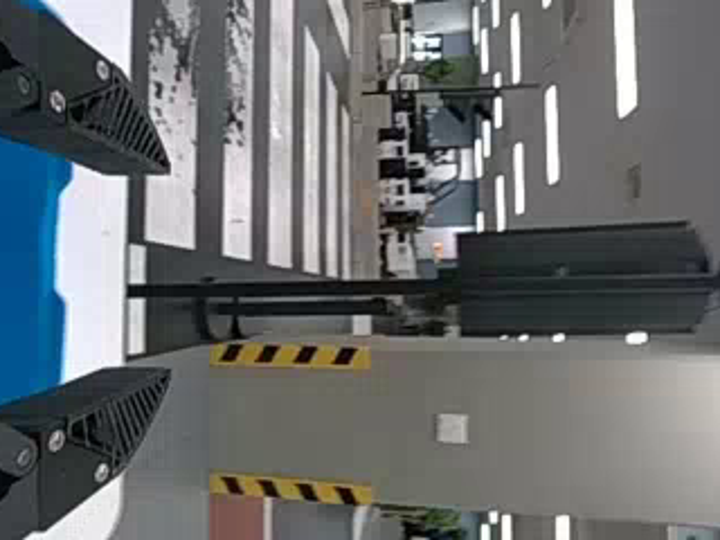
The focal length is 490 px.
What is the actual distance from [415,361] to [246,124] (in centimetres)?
171.2

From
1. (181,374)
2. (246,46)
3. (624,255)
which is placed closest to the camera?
(624,255)

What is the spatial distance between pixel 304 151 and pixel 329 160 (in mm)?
1037

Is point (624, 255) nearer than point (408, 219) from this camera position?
Yes

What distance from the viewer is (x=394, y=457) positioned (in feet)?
7.267

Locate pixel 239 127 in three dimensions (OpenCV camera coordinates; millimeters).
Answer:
(-699, -827, 2785)

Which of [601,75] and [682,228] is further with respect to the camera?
[601,75]

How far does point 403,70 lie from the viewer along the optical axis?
7816mm

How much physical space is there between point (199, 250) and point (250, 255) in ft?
2.210

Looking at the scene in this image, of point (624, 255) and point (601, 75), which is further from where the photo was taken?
point (601, 75)

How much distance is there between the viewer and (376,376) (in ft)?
7.418

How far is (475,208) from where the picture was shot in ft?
27.751

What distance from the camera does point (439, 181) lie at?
8549mm

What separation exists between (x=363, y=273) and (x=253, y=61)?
4431mm

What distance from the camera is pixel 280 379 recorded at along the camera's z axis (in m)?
2.323

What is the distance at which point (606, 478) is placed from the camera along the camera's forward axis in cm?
209.1

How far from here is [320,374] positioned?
7.541 ft

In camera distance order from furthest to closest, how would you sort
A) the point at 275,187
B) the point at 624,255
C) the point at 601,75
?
the point at 601,75
the point at 275,187
the point at 624,255

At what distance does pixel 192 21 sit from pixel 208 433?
76.96 inches

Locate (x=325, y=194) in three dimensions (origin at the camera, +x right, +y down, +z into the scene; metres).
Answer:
(-0.363, -0.768, 4.971)

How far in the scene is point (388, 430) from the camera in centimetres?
223.0

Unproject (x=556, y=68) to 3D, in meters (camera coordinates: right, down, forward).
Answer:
(2.430, -2.500, 6.151)

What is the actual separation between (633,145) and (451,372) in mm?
2991
